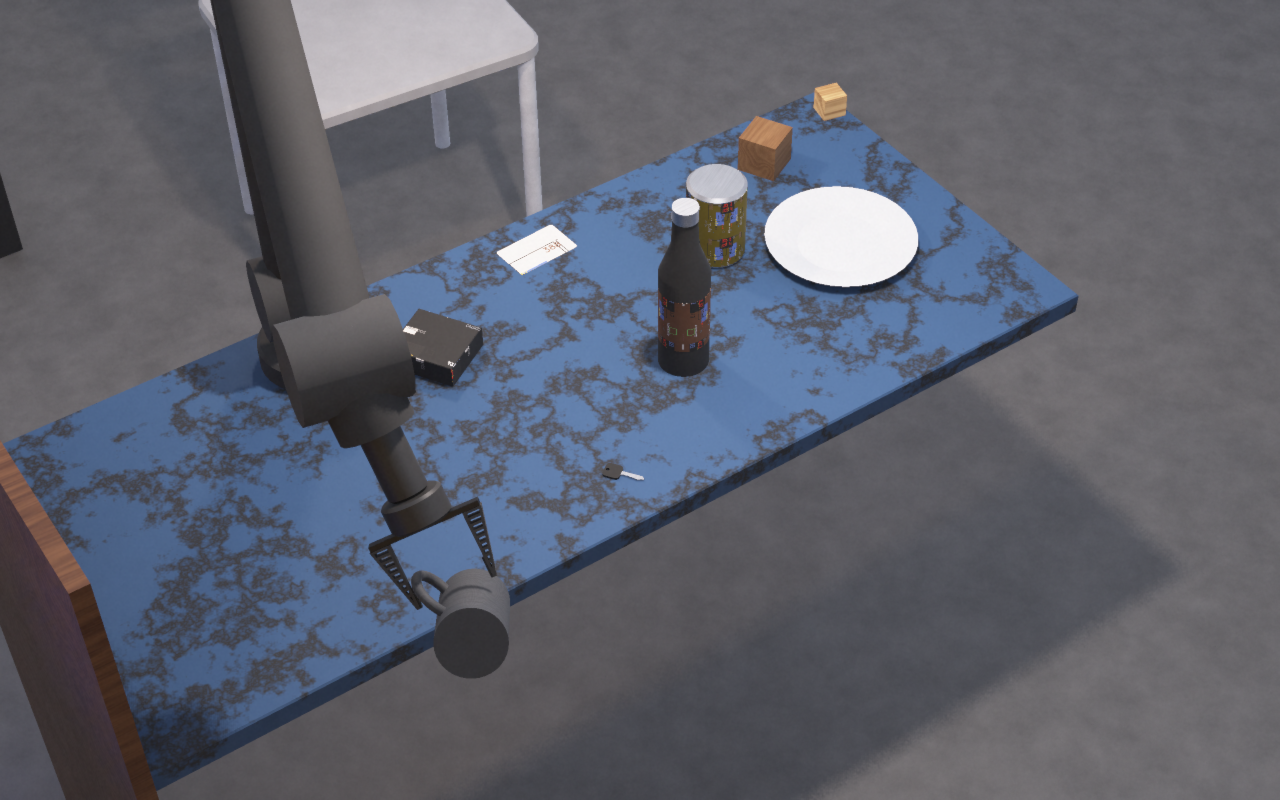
Which is further off, the box at <441, 346> or the mug at <468, 620>?
The box
Distance from camera: which is greater, the cube at <764, 148> or the spot at <195, 90>?
The spot at <195, 90>
Which of the spot at <1213, 80> or the spot at <541, 239> is the shorter distance from the camera?
The spot at <541, 239>
How far is the spot at <857, 270> from the box at <441, 346>? A rough figure will do. Write numbers in words.
Fifty-two centimetres
Find the distance between the bottle at <684, 296> and the camera. A rough figure will do. Write numbers in words.
Two hundred twenty-one centimetres
Tell me if the spot at <857, 270> is beyond 100 centimetres from the camera.
Yes
Is the spot at <1247, 442> less than 200 centimetres away from where the picture was taken?
No
